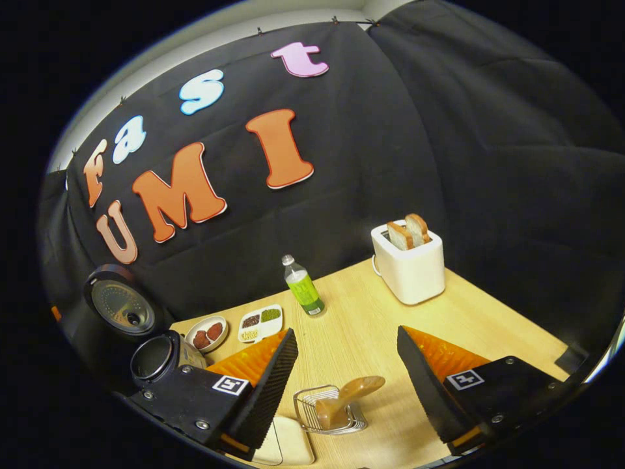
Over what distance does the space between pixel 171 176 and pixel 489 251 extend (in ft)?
4.07

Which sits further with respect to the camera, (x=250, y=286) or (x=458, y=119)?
(x=250, y=286)

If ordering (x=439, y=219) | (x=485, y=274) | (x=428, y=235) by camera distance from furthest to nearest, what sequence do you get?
(x=439, y=219), (x=485, y=274), (x=428, y=235)

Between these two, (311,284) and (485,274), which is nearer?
(311,284)

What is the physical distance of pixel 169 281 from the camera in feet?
2.48

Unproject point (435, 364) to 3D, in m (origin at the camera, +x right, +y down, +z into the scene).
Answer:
(0.061, 0.078, 0.074)

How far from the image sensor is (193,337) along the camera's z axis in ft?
1.99

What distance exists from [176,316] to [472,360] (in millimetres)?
1174

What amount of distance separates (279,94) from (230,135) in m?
0.24

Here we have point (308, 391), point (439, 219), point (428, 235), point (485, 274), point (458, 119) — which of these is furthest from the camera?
point (439, 219)

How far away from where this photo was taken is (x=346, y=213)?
0.74m

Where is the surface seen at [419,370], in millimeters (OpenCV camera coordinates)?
(55, 85, 78)

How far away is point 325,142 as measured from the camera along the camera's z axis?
0.66 meters

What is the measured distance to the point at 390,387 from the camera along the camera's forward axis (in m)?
0.24

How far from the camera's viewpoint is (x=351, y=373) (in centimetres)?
30.6

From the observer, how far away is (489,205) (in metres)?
0.52

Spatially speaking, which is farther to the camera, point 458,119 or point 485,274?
point 485,274

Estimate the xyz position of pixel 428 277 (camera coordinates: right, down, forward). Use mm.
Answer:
(239, 103, 377)

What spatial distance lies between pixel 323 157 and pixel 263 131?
23.9cm

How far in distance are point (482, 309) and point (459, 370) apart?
0.38 meters

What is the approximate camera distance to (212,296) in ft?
2.59

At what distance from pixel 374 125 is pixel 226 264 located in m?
0.81

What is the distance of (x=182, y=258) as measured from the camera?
72.7cm
